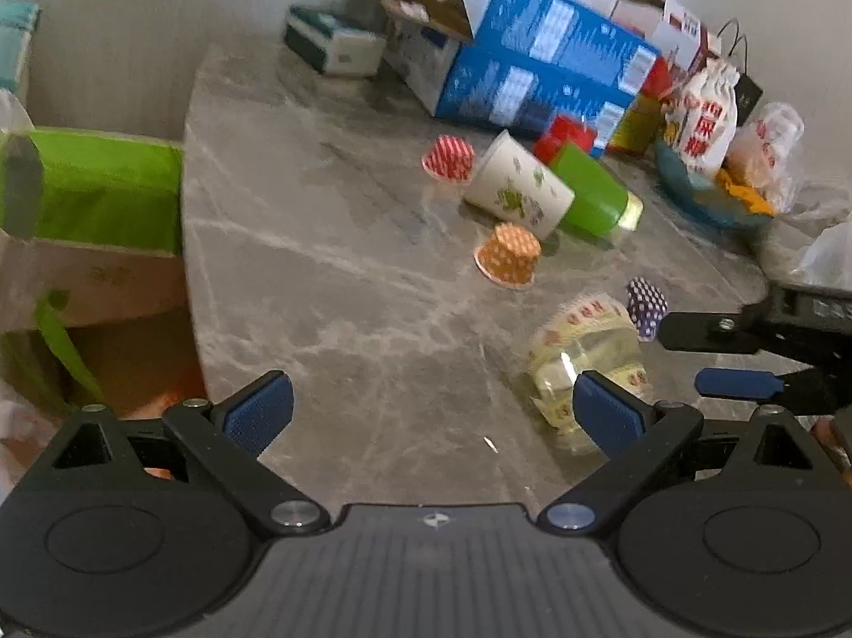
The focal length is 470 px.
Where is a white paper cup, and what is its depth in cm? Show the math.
Pixel: (513, 186)
Opposite edges: (478, 159), (557, 224)
Size in pixels = √((557 - 478)² + (224 - 159)²) = 102 px
True size ≈ 8.4 cm
Depth = focal length × true size / size in pixels = 470 × 8.4 / 102 = 38.7 cm
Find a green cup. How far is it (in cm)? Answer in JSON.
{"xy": [603, 206], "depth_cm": 42.5}
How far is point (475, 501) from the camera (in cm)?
20.1
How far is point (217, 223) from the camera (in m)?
0.284
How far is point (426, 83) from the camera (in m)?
0.566
